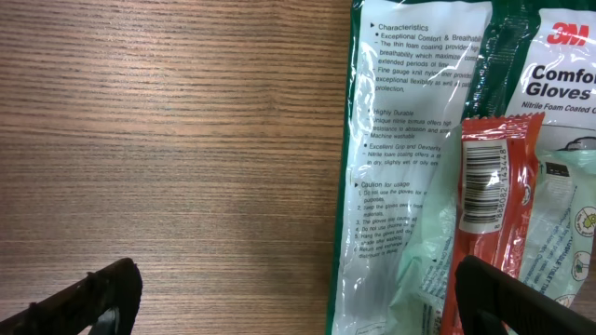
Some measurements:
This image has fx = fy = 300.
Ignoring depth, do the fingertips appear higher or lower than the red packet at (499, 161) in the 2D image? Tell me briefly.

The fingertips are lower in the 2D image.

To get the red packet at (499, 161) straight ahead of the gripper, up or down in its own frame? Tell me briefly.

Move the gripper up.

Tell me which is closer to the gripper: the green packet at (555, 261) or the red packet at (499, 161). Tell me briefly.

The red packet is the nearer one.

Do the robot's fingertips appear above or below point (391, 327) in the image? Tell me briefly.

In the image, the robot's fingertips are above point (391, 327).

